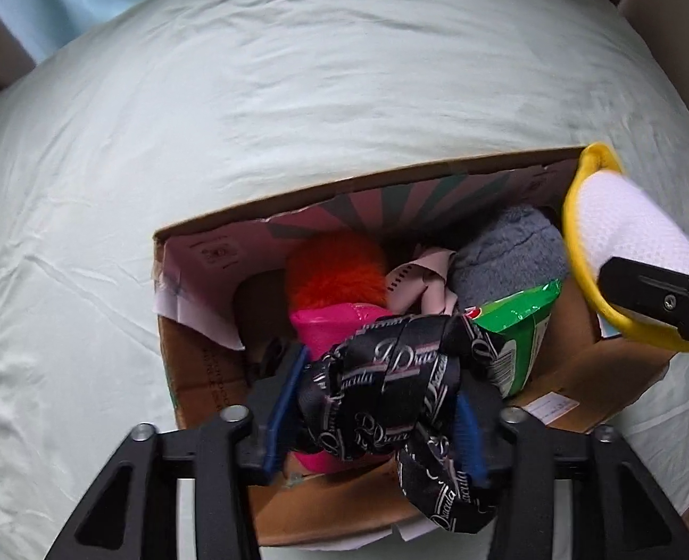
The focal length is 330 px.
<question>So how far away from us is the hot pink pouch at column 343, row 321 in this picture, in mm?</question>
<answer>168</answer>
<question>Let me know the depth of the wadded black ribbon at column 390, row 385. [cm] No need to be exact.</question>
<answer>8</answer>
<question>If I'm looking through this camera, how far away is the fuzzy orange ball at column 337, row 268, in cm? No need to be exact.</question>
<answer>19</answer>
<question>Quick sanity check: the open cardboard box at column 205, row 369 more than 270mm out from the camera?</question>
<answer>No.</answer>
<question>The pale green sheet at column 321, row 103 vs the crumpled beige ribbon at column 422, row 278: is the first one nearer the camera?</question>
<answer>No.</answer>
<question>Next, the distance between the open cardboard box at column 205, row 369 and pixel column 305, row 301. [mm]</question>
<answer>69</answer>
